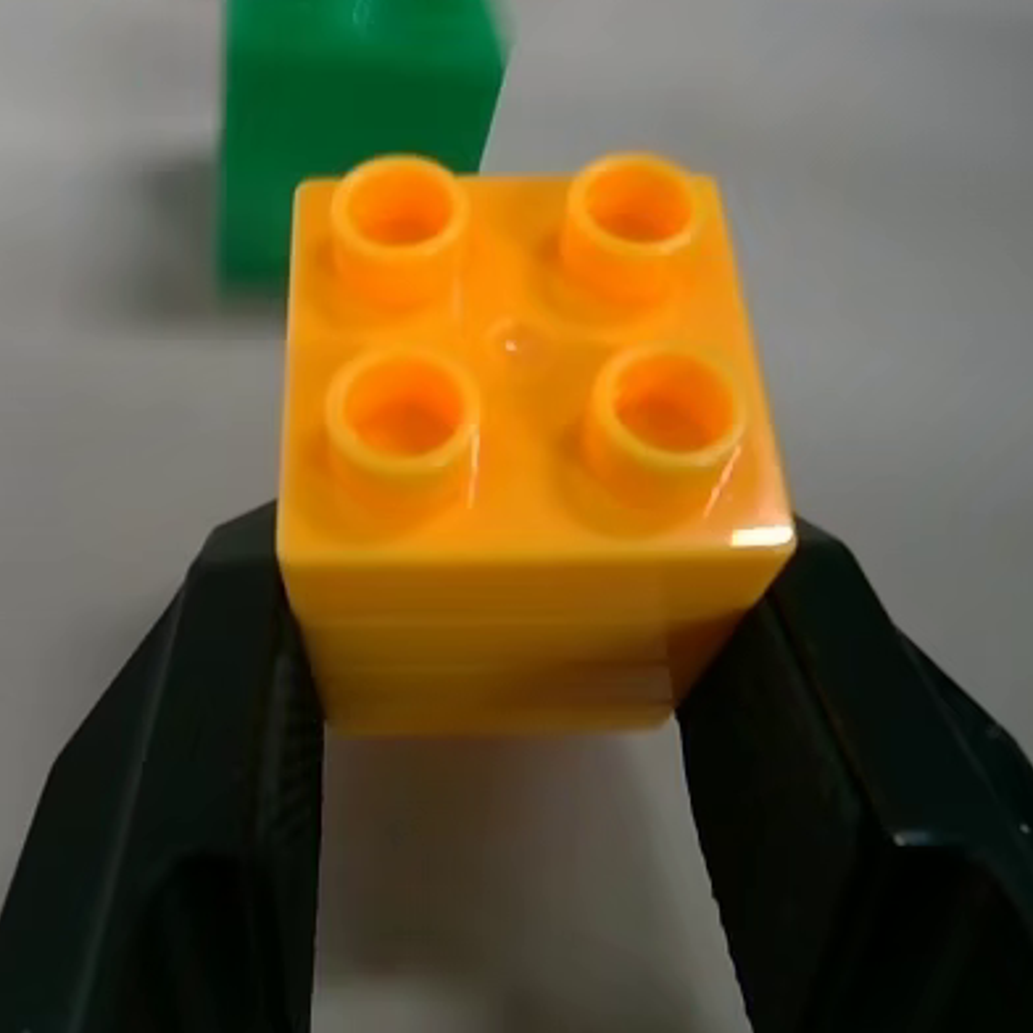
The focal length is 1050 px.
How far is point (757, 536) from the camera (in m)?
0.07
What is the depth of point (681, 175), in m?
0.08
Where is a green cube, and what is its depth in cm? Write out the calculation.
Location: (359, 69)
Edges: (224, 62), (503, 69)
Span in pixels = √((503 - 224)² + (69 - 62)²) = 279 px
Actual span ≈ 3.2 cm
Distance = focal length · actual span / span in pixels = 1050 · 3.2 / 279 = 12.0 cm
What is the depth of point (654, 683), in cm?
8.3
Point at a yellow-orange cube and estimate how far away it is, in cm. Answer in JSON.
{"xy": [515, 441], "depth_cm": 7.1}
